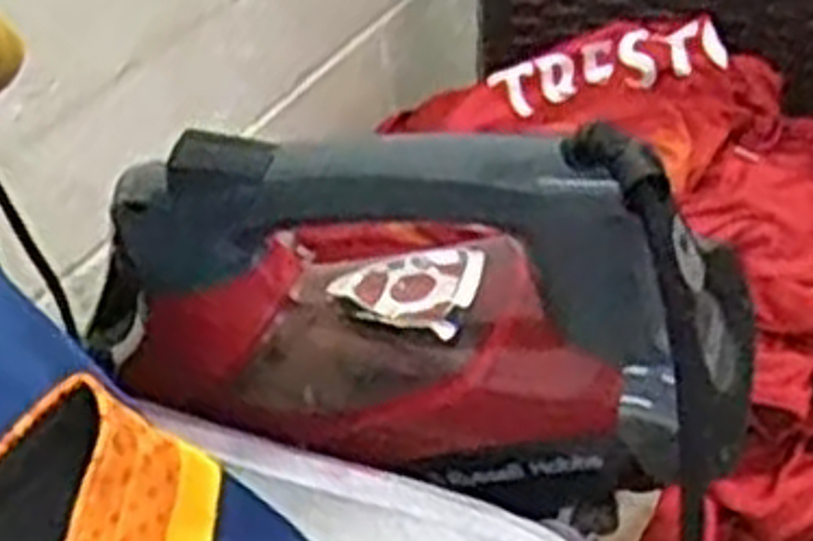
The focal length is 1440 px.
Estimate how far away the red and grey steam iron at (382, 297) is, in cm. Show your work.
Edges: (88, 326), (755, 335)
True size parallel to the image plane ≈ 24.4 cm
Apparent size = √((755 - 88)² + (335 - 326)²) = 667 px
Depth = focal length × true size / apparent size = 1440 × 24.4 / 667 = 52.7 cm
